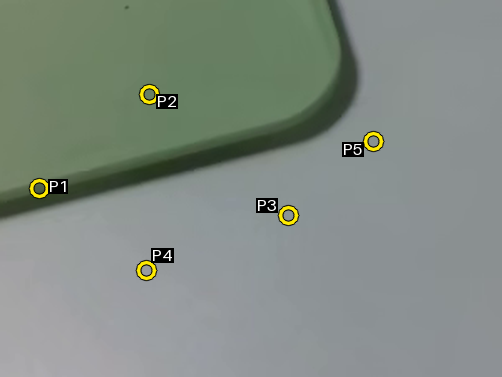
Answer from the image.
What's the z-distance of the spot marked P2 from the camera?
The camera is 30.8 cm from the spot marked P2.

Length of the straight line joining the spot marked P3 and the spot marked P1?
Around 9.0 cm, point to point.

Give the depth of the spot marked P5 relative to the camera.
Looks like 29.6 cm.

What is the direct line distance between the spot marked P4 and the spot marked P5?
Straight line: 9.1 cm.

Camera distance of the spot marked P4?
29.2 cm.

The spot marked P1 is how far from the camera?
Roughly 30.5 cm from the viewpoint.

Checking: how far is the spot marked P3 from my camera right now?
Depth: 29.0 cm.

